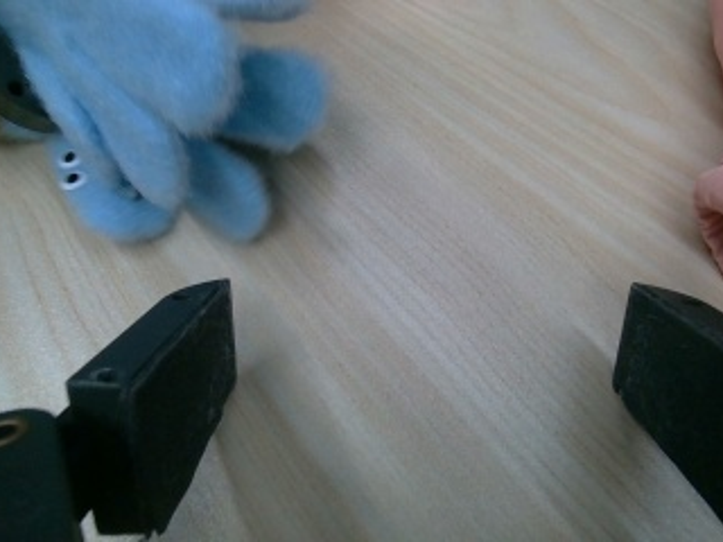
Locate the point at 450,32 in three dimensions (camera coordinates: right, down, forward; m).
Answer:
(0.029, -0.077, 0.158)

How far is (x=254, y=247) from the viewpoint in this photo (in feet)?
0.393

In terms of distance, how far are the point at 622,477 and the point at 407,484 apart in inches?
1.62

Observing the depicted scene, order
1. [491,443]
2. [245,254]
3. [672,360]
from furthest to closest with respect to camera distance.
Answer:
[245,254]
[491,443]
[672,360]

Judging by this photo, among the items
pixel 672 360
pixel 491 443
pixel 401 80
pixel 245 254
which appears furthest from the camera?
pixel 401 80

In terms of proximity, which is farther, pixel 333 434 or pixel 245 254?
pixel 245 254

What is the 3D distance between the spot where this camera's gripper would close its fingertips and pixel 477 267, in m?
0.017

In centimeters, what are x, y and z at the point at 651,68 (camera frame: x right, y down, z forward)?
(9.0, -6.2, 14.8)

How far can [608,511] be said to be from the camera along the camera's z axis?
89 mm

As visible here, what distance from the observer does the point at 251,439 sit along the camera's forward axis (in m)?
0.098

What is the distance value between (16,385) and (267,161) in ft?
0.252

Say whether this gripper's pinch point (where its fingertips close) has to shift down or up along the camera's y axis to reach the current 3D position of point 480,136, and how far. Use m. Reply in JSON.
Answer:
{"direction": "up", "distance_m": 0.044}

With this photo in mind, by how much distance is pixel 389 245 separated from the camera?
11.9 centimetres

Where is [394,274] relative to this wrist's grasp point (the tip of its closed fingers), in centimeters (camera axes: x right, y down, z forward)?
(-0.5, -0.6, 0.3)

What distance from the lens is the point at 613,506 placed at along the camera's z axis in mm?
90

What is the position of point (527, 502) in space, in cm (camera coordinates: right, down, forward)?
(3.1, 4.3, 9.1)

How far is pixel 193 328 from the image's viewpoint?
6.8 cm

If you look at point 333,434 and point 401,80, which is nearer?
point 333,434

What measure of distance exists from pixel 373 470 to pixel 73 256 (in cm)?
8.7

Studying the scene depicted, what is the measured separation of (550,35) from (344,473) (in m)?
0.146

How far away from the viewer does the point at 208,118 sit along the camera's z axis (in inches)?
3.65

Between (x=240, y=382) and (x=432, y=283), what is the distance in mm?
48

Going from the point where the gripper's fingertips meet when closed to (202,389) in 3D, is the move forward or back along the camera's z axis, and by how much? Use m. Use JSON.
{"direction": "back", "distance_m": 0.040}

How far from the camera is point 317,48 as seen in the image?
0.509 feet

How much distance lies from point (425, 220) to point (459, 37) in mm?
73

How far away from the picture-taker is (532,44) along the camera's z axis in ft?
0.506

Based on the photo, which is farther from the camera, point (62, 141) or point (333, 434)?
point (62, 141)
